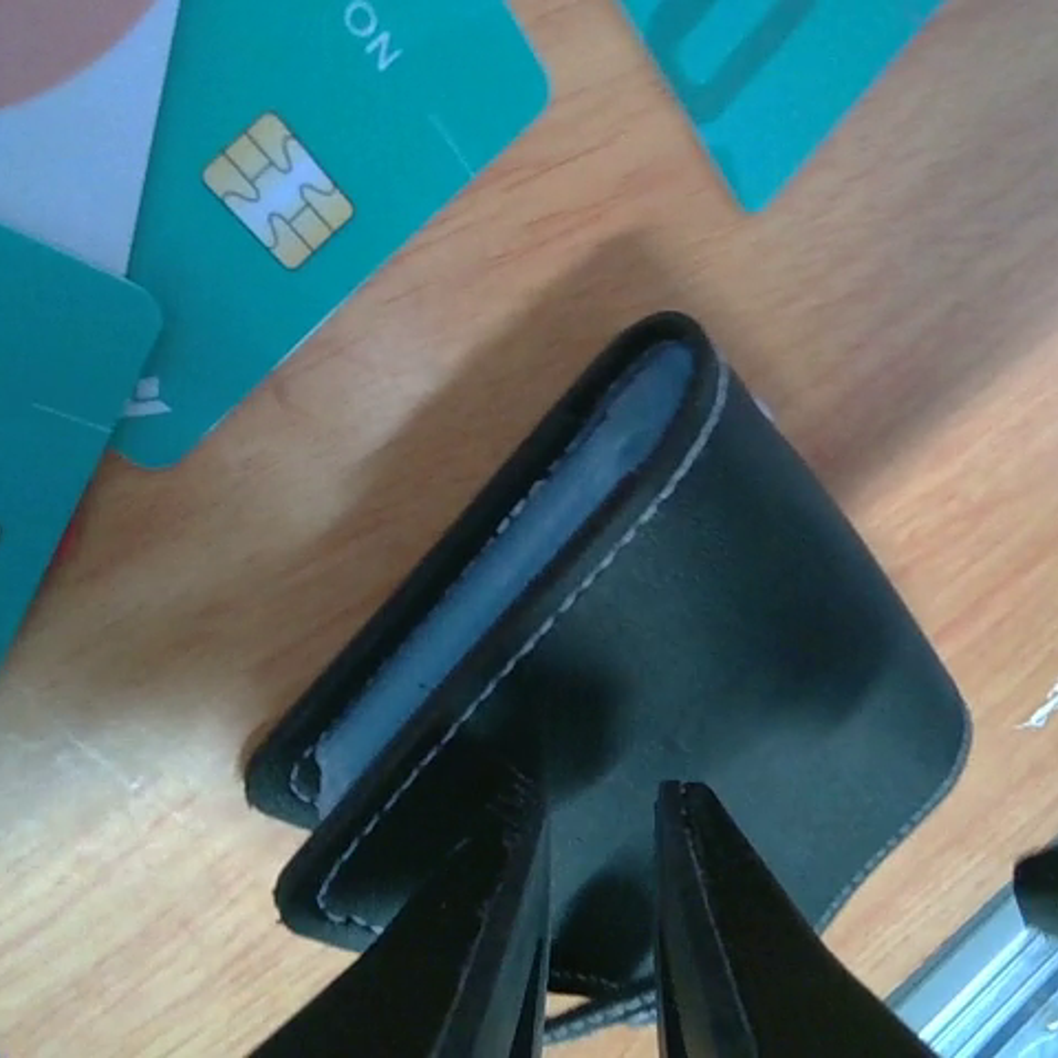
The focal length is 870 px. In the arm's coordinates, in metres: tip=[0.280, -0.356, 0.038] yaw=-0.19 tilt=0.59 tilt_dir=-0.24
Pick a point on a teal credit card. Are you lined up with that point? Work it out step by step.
Teal credit card: pixel (327, 122)
Where the gripper would land: (580, 802)
Error right in the picture ≈ -0.014 m
Error up in the picture ≈ 0.071 m
Picture right, in the arm's axes = (cos(yaw), sin(yaw)) = (cos(-0.19), sin(-0.19)) = (0.982, -0.189)
Picture up, in the arm's axes = (-sin(yaw), cos(yaw)) = (0.189, 0.982)
Move = error right × picture right + error up × picture up = -0.014 × (0.982, -0.189) + 0.071 × (0.189, 0.982) = (0.000, 0.072) m
Goal = tip + move = (0.280, -0.356) + (0.000, 0.072) = (0.280, -0.284) m
Distance to move = √(0.000² + 0.072²) = 0.072 m
Lined up (within 0.02 m)? 0.072 ≥ 0.02, so no
